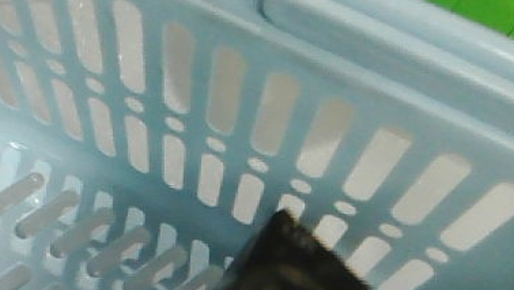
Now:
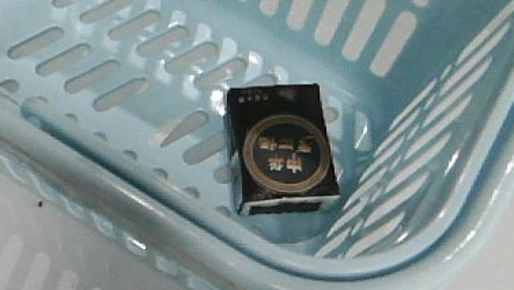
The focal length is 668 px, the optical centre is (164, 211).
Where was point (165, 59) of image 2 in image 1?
[122, 278]
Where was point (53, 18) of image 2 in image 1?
out of view
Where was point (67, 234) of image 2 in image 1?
out of view
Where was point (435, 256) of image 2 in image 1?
out of view
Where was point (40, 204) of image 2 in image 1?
out of view
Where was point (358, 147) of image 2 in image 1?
out of view
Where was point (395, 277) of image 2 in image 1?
out of view
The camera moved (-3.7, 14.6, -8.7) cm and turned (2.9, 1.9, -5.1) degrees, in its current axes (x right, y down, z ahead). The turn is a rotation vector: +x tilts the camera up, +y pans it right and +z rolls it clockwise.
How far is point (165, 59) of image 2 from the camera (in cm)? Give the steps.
In image 1: (122, 278)
Lens distortion: small
Corrected for the turn = (122, 278) rotated by (-2.9, -1.9, 5.1) degrees = (92, 308)
Parallax in y = 308 - 59 = 249 px
Pixels from centre = 308 - 211 = 97 px
Depth = (focal length × move down - pixels from centre × move ahead) / parallax = (668 × 14.6 - 97 × (-8.7)) / 249 = (9752.8 - (-843.9)) / 249 = 10596.7 / 249 = 42.6 cm
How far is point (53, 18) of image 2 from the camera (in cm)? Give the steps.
In image 1: out of view, so can't triangulate
Depth by eye ≈ 43.8 cm
